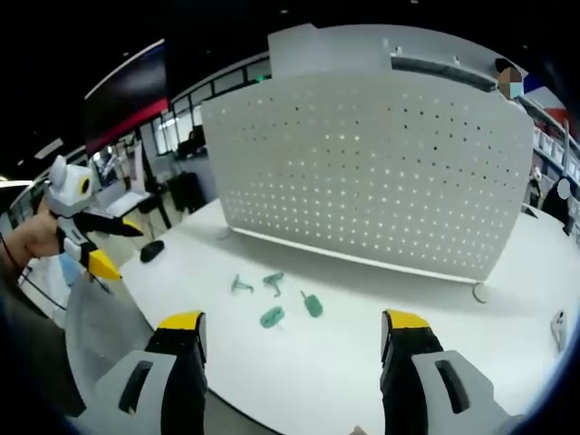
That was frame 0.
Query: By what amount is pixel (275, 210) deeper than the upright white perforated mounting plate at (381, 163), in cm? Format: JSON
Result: {"answer_cm": 16.0}
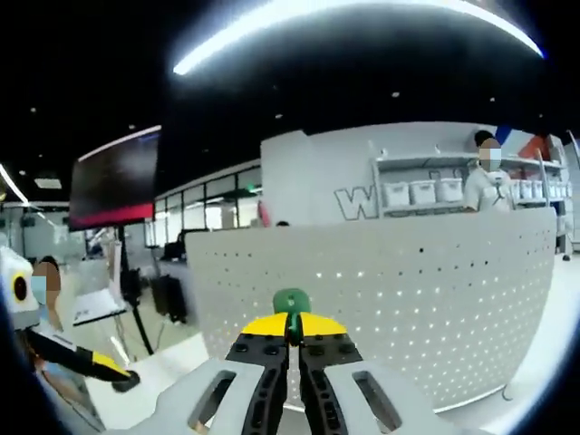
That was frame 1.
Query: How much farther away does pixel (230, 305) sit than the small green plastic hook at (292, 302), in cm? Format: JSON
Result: {"answer_cm": 17.3}
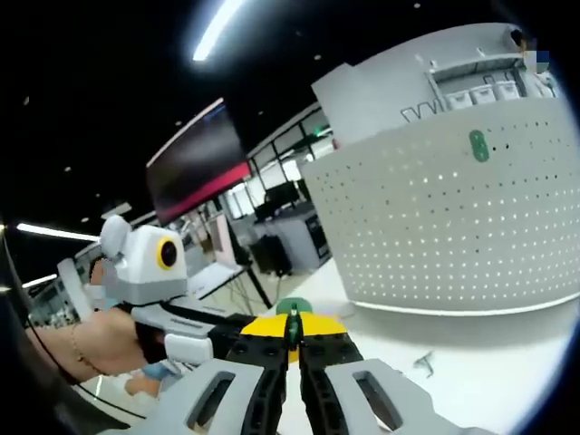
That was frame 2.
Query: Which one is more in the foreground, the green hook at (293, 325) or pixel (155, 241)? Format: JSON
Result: {"answer": "green hook at (293, 325)"}
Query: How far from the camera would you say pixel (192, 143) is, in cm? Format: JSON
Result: {"answer_cm": 64.2}
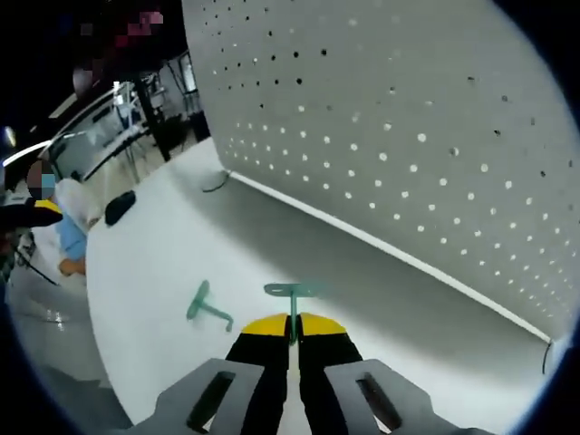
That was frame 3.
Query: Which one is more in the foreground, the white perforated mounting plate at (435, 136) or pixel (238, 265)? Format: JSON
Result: {"answer": "white perforated mounting plate at (435, 136)"}
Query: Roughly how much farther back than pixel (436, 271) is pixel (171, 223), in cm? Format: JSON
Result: {"answer_cm": 9.4}
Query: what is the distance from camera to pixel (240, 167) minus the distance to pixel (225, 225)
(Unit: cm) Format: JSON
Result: {"answer_cm": 3.9}
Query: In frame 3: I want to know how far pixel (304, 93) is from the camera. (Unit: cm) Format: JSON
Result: {"answer_cm": 13.4}
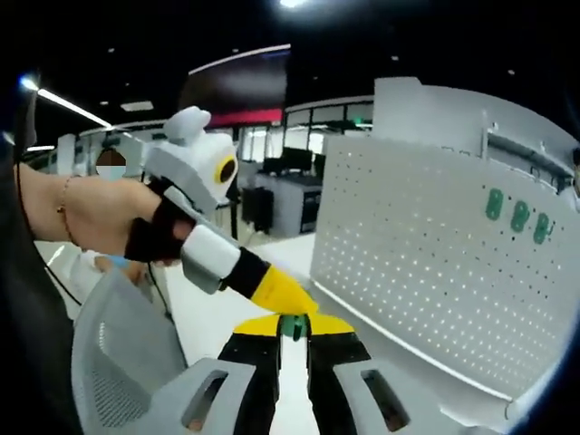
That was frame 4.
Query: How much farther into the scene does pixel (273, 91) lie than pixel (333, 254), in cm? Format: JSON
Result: {"answer_cm": 11.9}
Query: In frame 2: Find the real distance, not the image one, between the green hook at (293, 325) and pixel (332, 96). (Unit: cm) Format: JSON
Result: {"answer_cm": 312.1}
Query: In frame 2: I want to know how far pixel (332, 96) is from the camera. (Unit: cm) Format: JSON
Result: {"answer_cm": 242.0}
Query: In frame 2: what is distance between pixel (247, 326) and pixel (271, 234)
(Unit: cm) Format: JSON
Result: {"answer_cm": 273.8}
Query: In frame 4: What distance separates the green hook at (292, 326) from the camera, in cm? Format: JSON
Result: {"answer_cm": 11.3}
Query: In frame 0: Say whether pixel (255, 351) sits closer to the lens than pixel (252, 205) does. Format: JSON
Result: {"answer": true}
